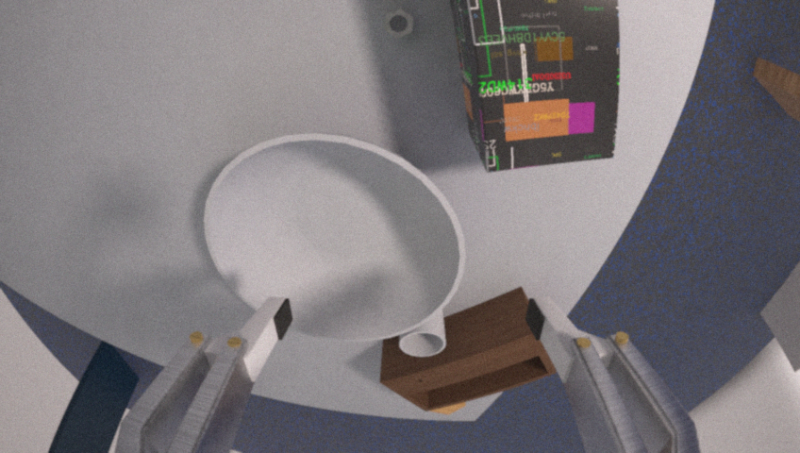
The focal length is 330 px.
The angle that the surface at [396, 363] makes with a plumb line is 0°.
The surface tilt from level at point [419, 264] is 47°.
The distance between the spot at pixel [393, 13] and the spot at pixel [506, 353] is 0.22 metres.
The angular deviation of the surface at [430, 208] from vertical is 36°.
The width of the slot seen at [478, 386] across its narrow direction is 0.04 metres.
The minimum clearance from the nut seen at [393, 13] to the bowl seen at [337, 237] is 0.05 metres.
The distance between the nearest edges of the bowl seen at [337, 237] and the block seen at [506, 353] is 0.05 metres.
